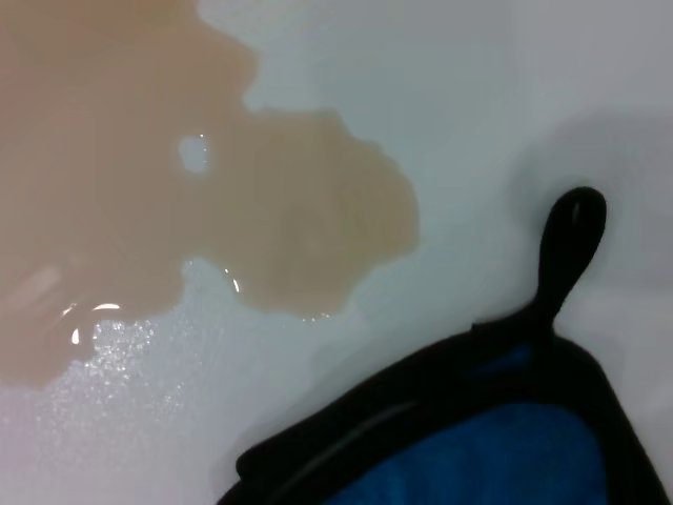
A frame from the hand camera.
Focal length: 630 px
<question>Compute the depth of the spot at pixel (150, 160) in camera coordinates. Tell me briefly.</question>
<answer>Around 7.6 inches.</answer>
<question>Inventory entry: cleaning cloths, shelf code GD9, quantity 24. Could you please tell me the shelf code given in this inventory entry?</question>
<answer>The shelf code is GD9.</answer>
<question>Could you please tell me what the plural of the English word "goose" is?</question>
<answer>The plural of "goose" is "geese".</answer>
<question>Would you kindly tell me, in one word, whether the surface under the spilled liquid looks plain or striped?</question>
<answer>Plain</answer>
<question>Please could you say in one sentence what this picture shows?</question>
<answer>The picture shows a tan liquid spilled on a white surface beside a blue fabric item with black trim and a loop.</answer>
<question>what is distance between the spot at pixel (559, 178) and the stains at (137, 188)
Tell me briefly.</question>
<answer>~5.1 inches</answer>
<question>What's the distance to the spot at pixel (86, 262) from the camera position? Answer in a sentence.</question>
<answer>The depth is 7.6 inches.</answer>
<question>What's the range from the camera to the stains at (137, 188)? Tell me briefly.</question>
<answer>Looks like 7.6 inches.</answer>
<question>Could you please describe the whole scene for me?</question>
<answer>A tan liquid is spread in an irregular puddle over a smooth white surface, with shiny highlights along parts of its edge. In the lower right is a blue fabric item with black edging and a black loop at its corner.</answer>
